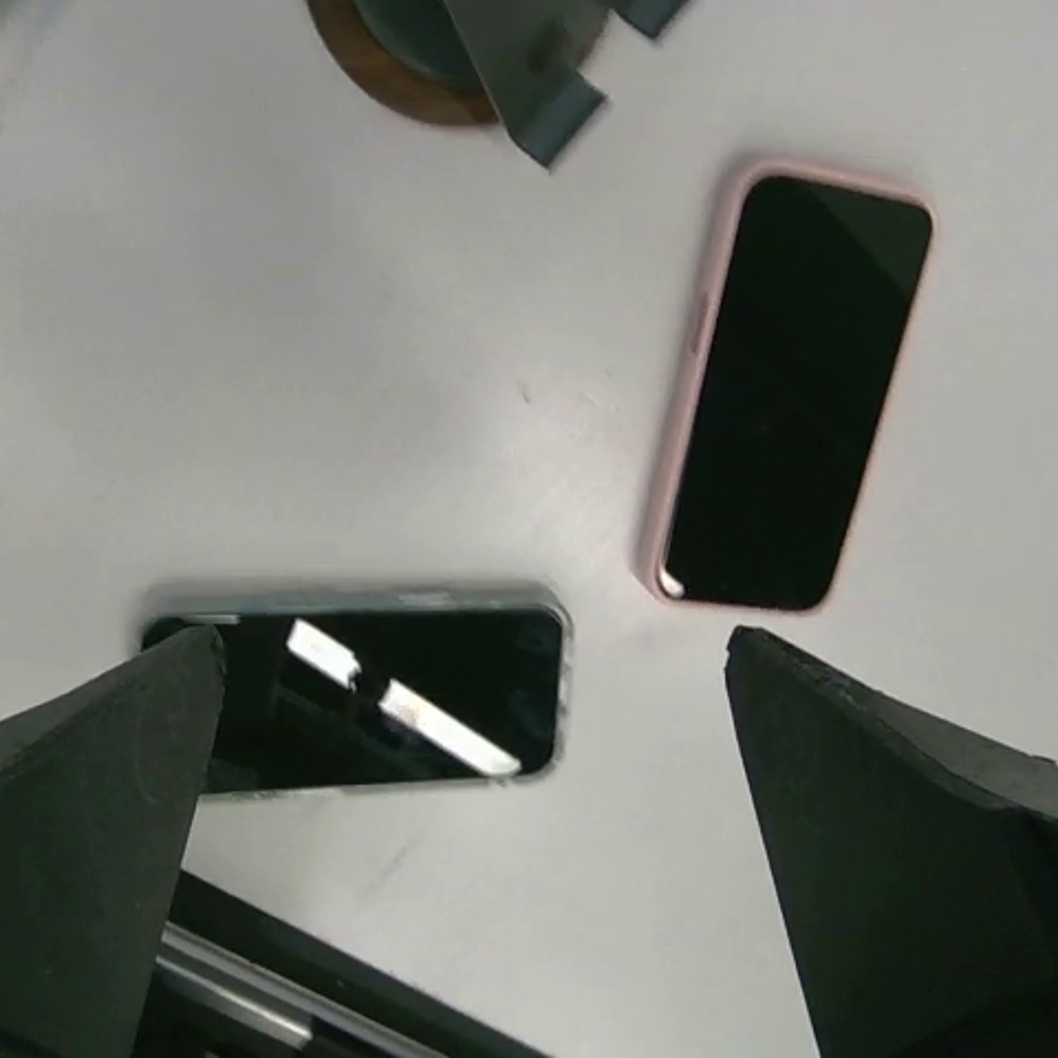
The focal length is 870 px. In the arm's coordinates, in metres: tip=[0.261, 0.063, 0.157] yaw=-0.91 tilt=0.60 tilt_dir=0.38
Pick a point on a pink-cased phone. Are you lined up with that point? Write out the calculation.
Pink-cased phone: at (651, 556)
Spot straight below the gripper: (398, 459)
Error right in the image: about 0.086 m
Error up in the image: about -0.035 m
Image right, in the arm's axes = (cos(yaw), sin(yaw)) = (cos(-0.91), sin(-0.91)) = (0.614, -0.790)
Image up, in the arm's axes = (-sin(yaw), cos(yaw)) = (0.790, 0.614)
Move = error right * image right + error up * image up = 0.086 * (0.614, -0.790) + (-0.035) * (0.790, 0.614) = (0.025, -0.089) m
Target = tip + move = (0.261, 0.063) + (0.025, -0.089) = (0.286, -0.026) m
Length of the move = sqrt(0.025^2 + (-0.089)^2) = 0.092 m
Lined up (within 0.02 m)? 0.092 >= 0.02, so no
